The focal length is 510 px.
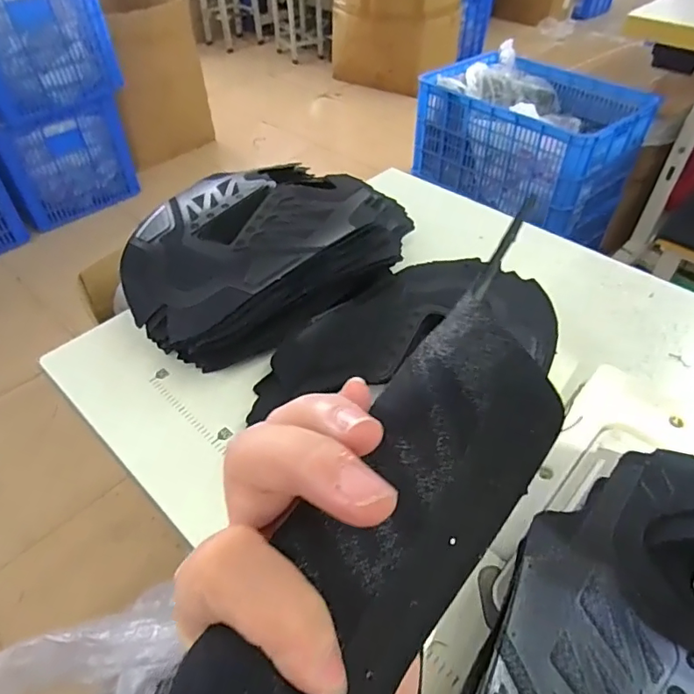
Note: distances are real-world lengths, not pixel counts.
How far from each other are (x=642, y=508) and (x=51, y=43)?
7.222ft

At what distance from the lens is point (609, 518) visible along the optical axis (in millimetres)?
310

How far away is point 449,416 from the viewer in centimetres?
14.5

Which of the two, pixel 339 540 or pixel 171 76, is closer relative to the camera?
pixel 339 540

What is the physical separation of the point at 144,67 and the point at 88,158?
1.836 feet

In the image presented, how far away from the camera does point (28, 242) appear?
201.5 centimetres

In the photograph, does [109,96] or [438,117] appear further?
[109,96]

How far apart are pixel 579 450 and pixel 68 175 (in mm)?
2204

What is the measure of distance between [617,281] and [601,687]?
1.438ft

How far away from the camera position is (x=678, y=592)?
10.77 inches

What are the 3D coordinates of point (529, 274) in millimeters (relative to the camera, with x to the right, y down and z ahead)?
(207, -82, 574)

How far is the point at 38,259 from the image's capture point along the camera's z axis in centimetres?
189.9

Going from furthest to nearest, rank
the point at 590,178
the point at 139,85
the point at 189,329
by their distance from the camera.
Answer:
the point at 139,85 > the point at 590,178 > the point at 189,329

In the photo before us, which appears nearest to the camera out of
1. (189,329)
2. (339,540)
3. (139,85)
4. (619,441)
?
(339,540)

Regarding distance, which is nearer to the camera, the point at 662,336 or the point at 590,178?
the point at 662,336

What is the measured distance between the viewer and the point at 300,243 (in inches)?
18.83

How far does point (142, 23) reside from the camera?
7.162ft

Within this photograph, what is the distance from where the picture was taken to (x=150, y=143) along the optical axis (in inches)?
96.30

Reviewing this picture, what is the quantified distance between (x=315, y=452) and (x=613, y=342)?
0.482 metres

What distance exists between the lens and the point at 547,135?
1.338 m

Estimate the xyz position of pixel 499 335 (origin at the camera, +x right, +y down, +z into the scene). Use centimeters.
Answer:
(4.8, -0.4, 15.9)

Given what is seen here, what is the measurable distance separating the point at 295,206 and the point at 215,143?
2321 mm

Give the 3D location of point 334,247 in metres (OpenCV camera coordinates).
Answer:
(-0.012, -0.096, 0.490)
